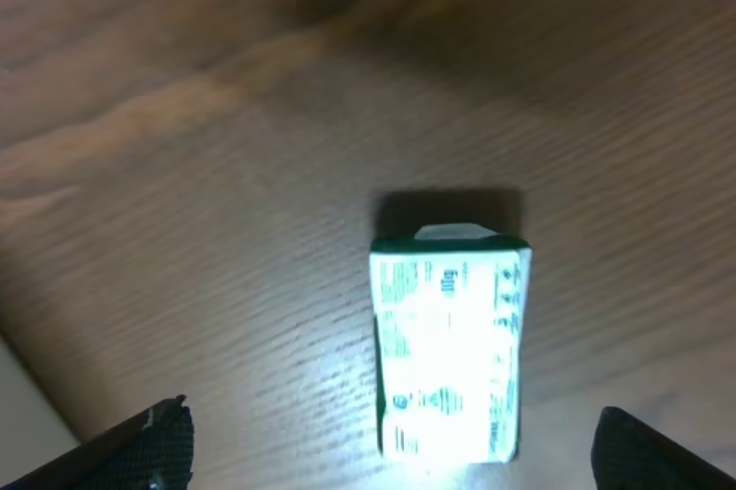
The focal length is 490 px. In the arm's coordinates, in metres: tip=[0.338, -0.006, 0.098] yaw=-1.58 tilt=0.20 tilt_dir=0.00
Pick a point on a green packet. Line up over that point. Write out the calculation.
Green packet: at (449, 274)
Going straight down, the gripper lands at: (388, 315)
Gap right in the picture ≈ 0.021 m
Gap up in the picture ≈ 0.015 m
Picture right, in the arm's axes = (cos(yaw), sin(yaw)) = (cos(-1.58), sin(-1.58)) = (-0.009, -1.000)
Picture up, in the arm's axes = (-sin(yaw), cos(yaw)) = (1.000, -0.009)
Move = gap right × picture right + gap up × picture up = 0.021 × (-0.009, -1.000) + 0.015 × (1.000, -0.009) = (0.015, -0.021) m
Goal = tip + move = (0.338, -0.006) + (0.015, -0.021) = (0.353, -0.027) m
Distance to move = √(0.015² + (-0.021)²) = 0.026 m
Lined up to begin with (within 0.02 m)? 0.026 ≥ 0.02, so no
